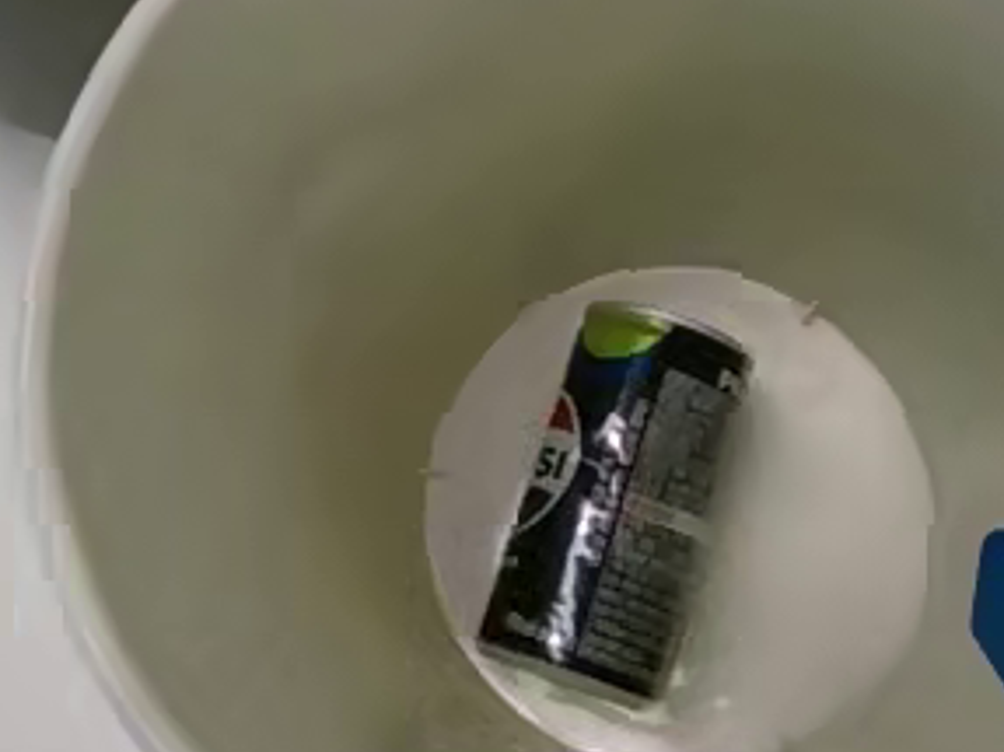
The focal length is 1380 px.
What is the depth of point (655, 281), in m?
0.45
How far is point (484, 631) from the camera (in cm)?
37.8
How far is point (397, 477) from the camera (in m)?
0.41
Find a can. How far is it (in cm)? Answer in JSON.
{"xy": [613, 491], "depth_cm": 37.3}
